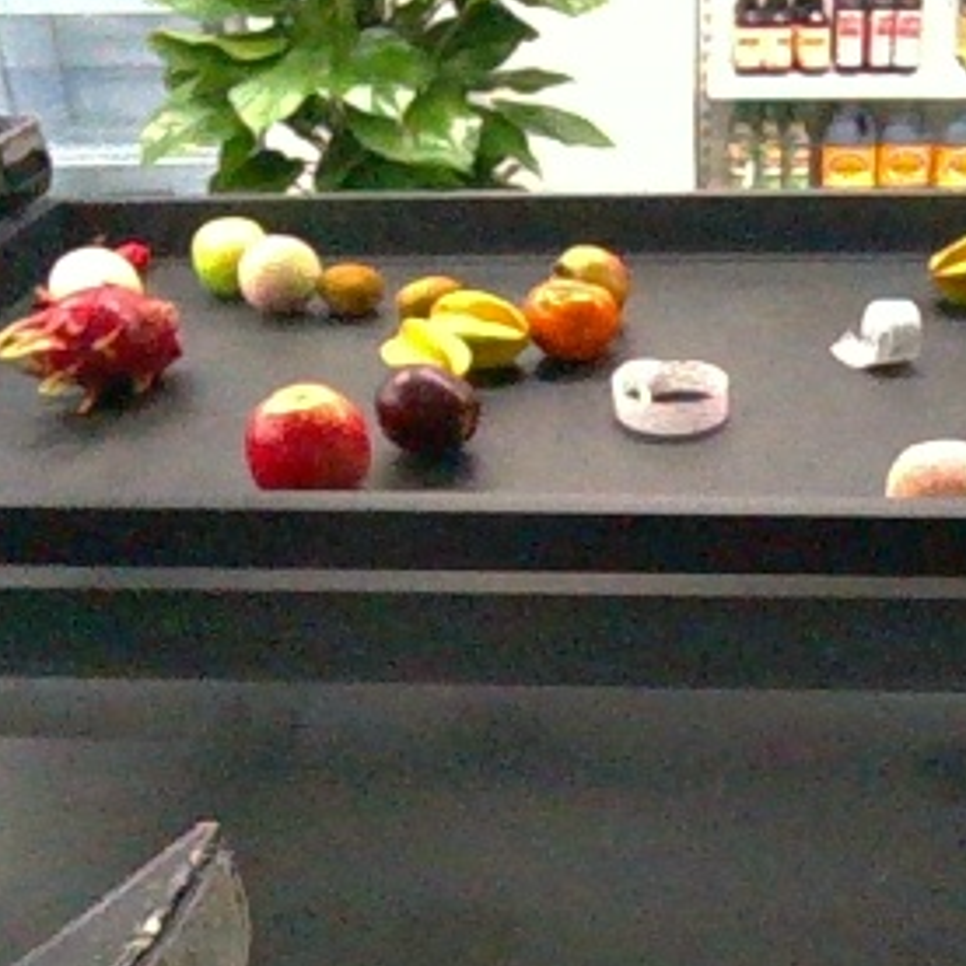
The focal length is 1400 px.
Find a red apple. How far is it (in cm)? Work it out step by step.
Location: (302, 432)
Endpoints: (246, 435), (369, 435)
Span in pixels = 369 - 246 = 123 px
Actual span ≈ 8.9 cm
Distance = focal length · actual span / span in pixels = 1400 · 8.9 / 123 = 101.3 cm
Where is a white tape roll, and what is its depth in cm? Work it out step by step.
Location: (659, 397)
Endpoints: (614, 400), (726, 400)
Span in pixels = 726 - 614 = 112 px
Actual span ≈ 9.6 cm
Distance = focal length · actual span / span in pixels = 1400 · 9.6 / 112 = 120.0 cm
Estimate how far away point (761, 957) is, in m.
0.68
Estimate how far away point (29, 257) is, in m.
1.48
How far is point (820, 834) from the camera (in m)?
0.75
